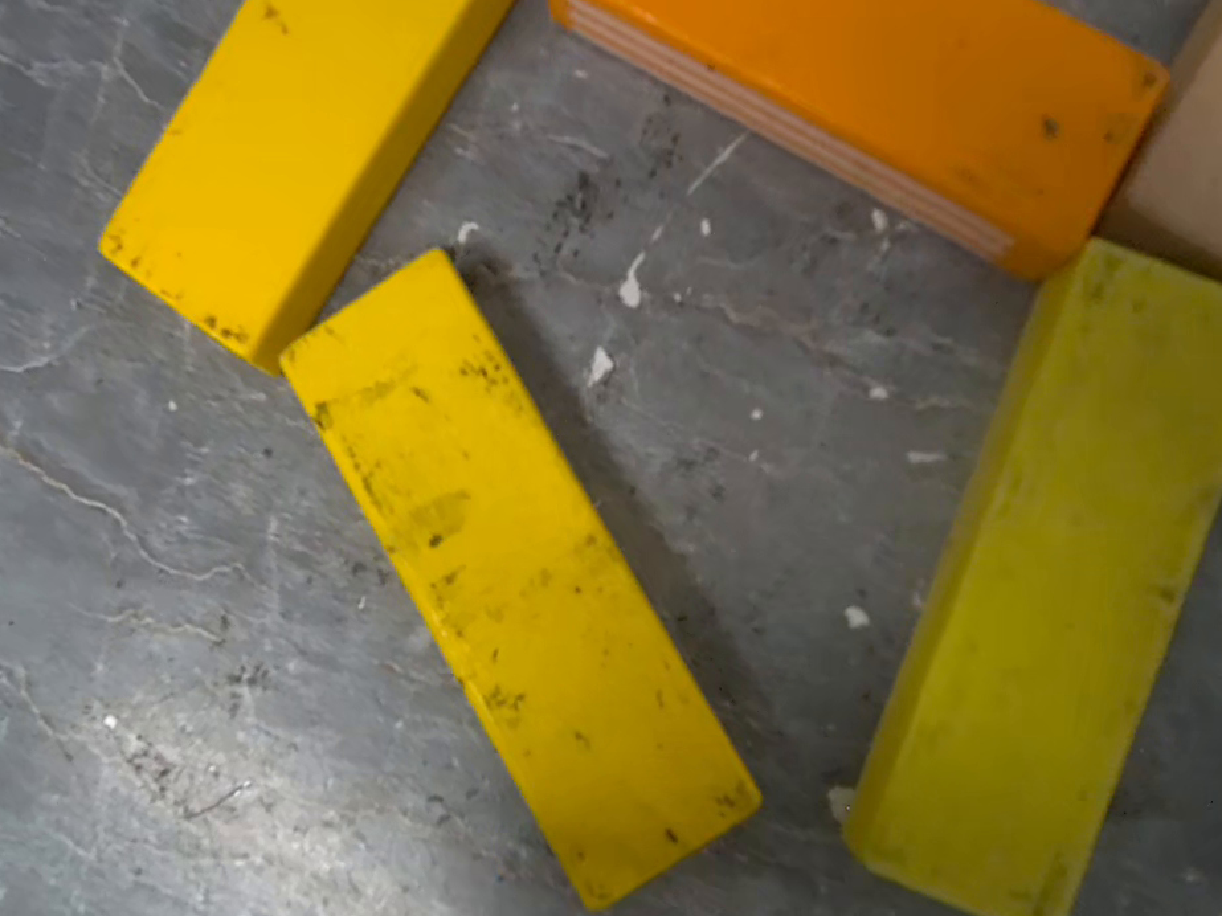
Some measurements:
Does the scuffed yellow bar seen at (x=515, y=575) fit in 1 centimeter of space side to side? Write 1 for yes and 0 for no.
0
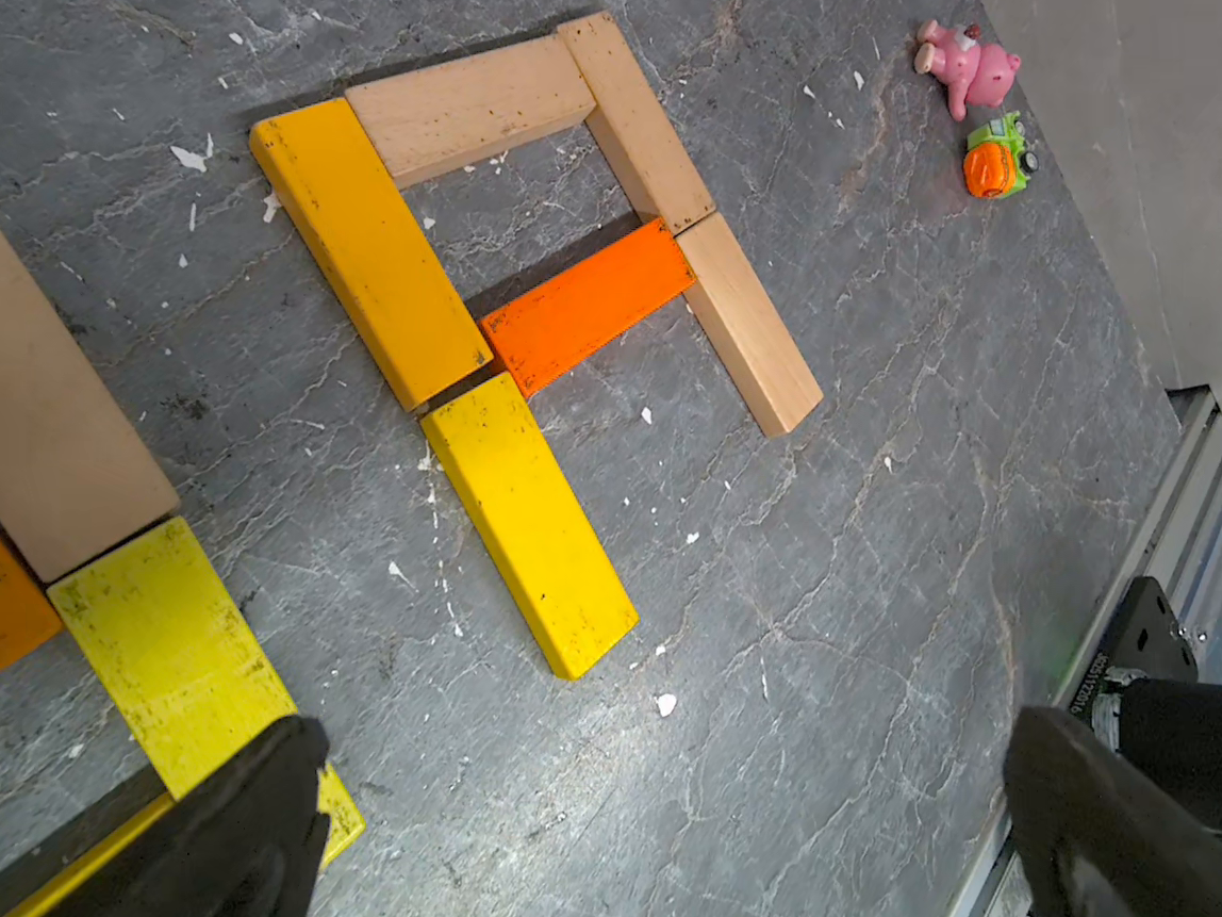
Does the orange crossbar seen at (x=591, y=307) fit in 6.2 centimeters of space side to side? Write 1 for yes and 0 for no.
1
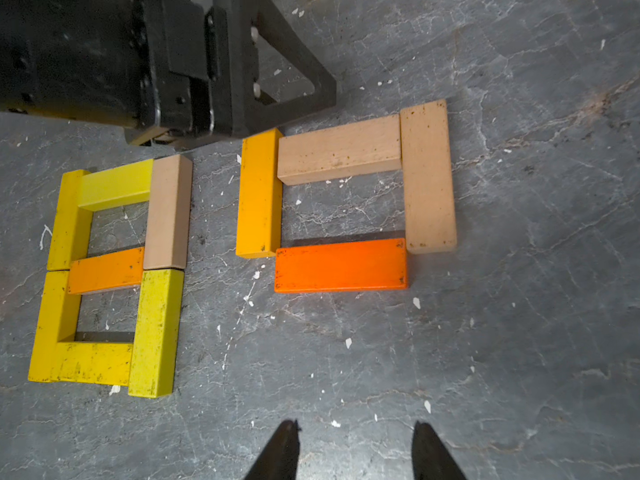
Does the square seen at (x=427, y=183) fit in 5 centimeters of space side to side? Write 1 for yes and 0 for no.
0
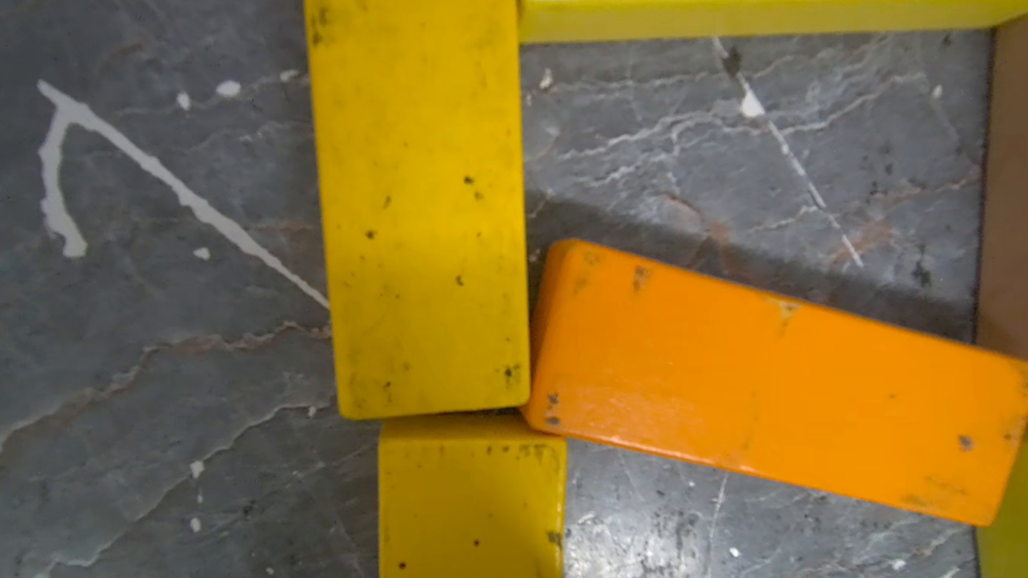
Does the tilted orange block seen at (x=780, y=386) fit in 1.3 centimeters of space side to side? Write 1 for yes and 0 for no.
0
